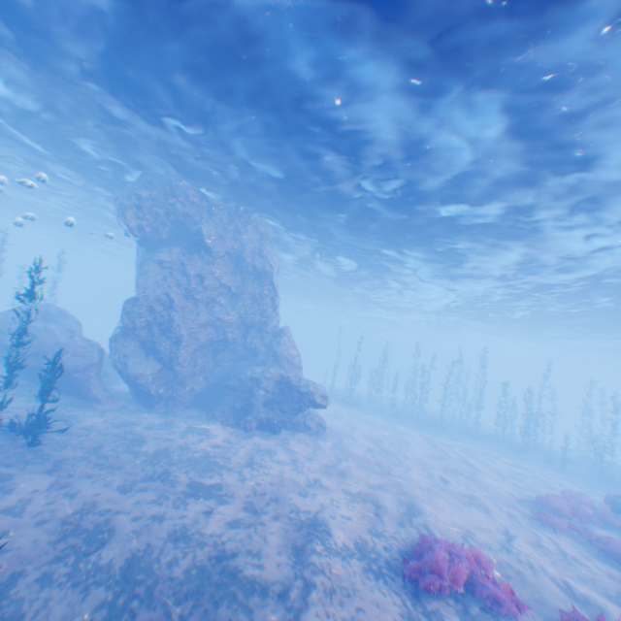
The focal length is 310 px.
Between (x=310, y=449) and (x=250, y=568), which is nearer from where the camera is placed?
(x=250, y=568)

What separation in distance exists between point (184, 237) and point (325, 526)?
1690 cm

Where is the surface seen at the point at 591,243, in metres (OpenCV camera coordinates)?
(13.75, -3.30, 15.20)

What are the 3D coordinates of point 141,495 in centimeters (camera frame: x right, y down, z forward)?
(-451, 493, 827)

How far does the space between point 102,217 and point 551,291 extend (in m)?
39.6

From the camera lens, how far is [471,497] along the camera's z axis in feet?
44.1

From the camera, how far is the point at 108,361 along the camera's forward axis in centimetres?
1991

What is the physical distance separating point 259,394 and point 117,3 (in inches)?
606

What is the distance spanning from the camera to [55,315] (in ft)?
59.0

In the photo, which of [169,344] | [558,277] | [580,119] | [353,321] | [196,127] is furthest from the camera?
[353,321]

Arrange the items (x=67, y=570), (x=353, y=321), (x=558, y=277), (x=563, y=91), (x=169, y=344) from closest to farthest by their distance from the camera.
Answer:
1. (x=67, y=570)
2. (x=563, y=91)
3. (x=169, y=344)
4. (x=558, y=277)
5. (x=353, y=321)

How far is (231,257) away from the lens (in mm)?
19547

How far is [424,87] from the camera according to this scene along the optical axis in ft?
29.4

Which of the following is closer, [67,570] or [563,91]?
[67,570]

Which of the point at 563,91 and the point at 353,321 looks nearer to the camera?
the point at 563,91

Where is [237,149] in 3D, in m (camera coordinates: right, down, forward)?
(-3.32, -7.28, 14.08)

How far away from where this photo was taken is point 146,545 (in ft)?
21.8

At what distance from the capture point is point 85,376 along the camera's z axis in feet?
48.8

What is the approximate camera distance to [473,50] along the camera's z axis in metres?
7.69

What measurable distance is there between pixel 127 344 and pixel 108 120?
10.5 meters

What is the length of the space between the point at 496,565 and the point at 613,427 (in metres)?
23.8

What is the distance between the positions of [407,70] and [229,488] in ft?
43.4

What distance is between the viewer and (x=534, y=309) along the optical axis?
28.4 m
